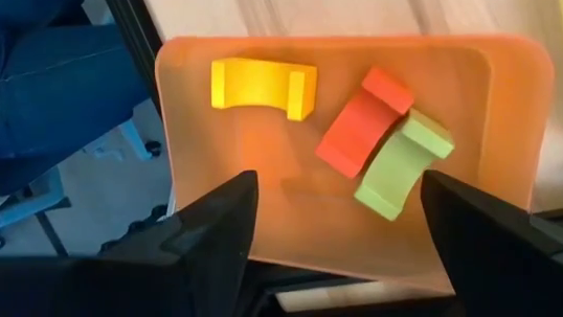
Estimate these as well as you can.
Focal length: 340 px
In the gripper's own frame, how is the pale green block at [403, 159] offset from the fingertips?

right: 0.044 m, down: 0.034 m, forward: 0.089 m

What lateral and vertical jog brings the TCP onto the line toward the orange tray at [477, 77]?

right: 0.087 m, up: 0.013 m

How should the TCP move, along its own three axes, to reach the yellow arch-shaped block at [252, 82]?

left: 0.048 m, up: 0.008 m, forward: 0.112 m

